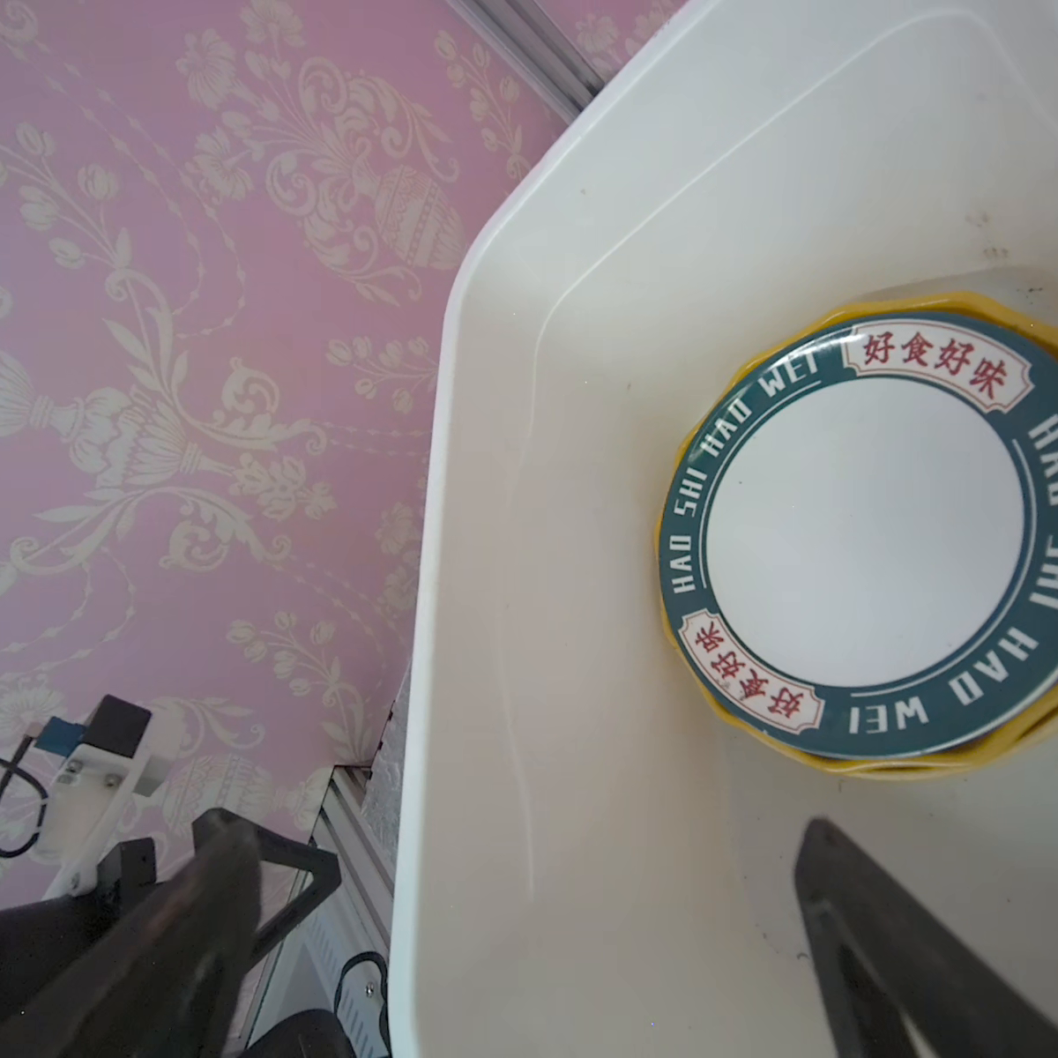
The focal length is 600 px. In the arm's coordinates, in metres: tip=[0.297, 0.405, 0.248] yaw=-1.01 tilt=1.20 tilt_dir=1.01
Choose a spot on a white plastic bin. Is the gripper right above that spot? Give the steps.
White plastic bin: pixel (821, 152)
Going straight down, the gripper lands at: (973, 867)
Offset right in the picture: about 0.058 m (measured parallel to the ground, though from here the point appears left of the landing spot)
Offset up in the picture: about 0.237 m
Picture right, in the arm's axes = (cos(yaw), sin(yaw)) = (cos(-1.01), sin(-1.01)) = (0.532, -0.847)
Picture up, in the arm's axes = (-sin(yaw), cos(yaw)) = (0.847, 0.532)
Move = offset right * picture right + offset up * picture up = 0.058 * (0.532, -0.847) + 0.237 * (0.847, 0.532) = (0.232, 0.077) m
Target = tip + move = (0.297, 0.405) + (0.232, 0.077) = (0.529, 0.482) m
Distance to move = sqrt(0.232^2 + 0.077^2) = 0.244 m
Lined up (within 0.02 m)? 0.244 >= 0.02, so no
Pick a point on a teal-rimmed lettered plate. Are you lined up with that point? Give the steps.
Teal-rimmed lettered plate: pixel (891, 523)
Going straight down, the gripper lands at: (973, 867)
Offset right in the picture: about 0.020 m (measured parallel to the ground, though from here the point appears left of the landing spot)
Offset up in the picture: about 0.118 m
Picture right, in the arm's axes = (cos(yaw), sin(yaw)) = (cos(-1.01), sin(-1.01)) = (0.532, -0.847)
Picture up, in the arm's axes = (-sin(yaw), cos(yaw)) = (0.847, 0.532)
Move = offset right * picture right + offset up * picture up = 0.020 * (0.532, -0.847) + 0.118 * (0.847, 0.532) = (0.111, 0.046) m
Target = tip + move = (0.297, 0.405) + (0.111, 0.046) = (0.408, 0.451) m
Distance to move = sqrt(0.111^2 + 0.046^2) = 0.120 m
Lined up (within 0.02 m)? 0.120 >= 0.02, so no
